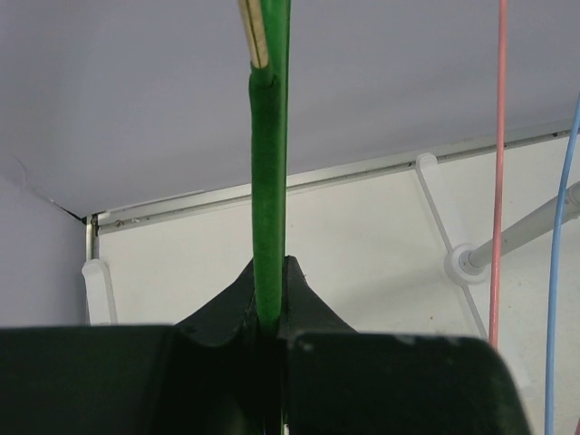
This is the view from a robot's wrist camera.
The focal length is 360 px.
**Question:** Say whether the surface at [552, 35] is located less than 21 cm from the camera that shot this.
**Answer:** nope

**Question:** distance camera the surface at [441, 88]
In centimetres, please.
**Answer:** 48.1 cm

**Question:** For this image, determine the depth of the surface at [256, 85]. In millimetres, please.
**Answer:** 67 mm

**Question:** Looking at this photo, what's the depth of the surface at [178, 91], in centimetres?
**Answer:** 39.8 cm

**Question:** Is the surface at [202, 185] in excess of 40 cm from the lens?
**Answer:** yep

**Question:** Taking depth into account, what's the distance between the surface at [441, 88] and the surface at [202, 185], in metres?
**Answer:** 0.386 m

